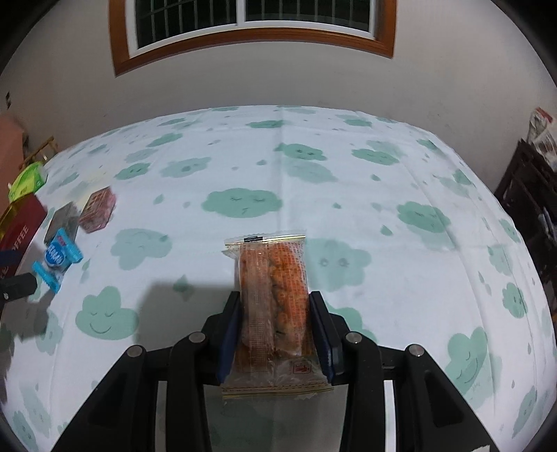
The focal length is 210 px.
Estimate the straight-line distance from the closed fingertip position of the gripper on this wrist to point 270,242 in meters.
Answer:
0.036

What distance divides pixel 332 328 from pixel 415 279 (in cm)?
10.0

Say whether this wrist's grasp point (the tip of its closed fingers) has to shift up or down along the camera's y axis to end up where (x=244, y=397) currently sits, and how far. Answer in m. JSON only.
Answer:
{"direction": "down", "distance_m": 0.041}

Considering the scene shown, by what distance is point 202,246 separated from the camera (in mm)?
157

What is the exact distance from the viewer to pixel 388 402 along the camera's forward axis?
84mm

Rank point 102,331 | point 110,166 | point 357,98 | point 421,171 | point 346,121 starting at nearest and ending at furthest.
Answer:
1. point 102,331
2. point 421,171
3. point 110,166
4. point 346,121
5. point 357,98

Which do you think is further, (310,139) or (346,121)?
(346,121)

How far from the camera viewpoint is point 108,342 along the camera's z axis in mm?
102

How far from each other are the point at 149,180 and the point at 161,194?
4.6 cm

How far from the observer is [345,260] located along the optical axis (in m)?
0.148

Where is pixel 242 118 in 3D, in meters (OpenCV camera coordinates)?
(-0.060, -0.229, 0.350)

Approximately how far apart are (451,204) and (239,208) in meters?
0.252

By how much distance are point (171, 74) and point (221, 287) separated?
1228 millimetres

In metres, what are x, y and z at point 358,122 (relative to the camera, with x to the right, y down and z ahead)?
(0.166, -0.233, 0.352)

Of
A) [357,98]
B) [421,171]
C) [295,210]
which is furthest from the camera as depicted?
[357,98]

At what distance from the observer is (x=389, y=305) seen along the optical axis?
0.406ft

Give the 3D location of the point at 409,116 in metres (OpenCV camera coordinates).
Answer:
(0.766, -0.705, 0.884)

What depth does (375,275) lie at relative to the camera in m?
0.139

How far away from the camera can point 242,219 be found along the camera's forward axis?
17.4 centimetres

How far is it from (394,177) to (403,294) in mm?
160

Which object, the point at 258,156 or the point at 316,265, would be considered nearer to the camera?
the point at 316,265

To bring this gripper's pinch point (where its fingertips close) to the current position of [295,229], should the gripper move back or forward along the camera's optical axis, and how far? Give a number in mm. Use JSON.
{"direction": "forward", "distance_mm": 38}

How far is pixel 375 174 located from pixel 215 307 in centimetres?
22.1

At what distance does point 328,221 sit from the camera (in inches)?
6.81

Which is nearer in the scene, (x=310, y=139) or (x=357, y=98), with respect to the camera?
(x=310, y=139)

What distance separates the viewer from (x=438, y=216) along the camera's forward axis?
0.180 m

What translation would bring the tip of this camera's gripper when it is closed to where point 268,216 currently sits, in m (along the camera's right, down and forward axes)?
(-0.006, -0.057, 0.048)
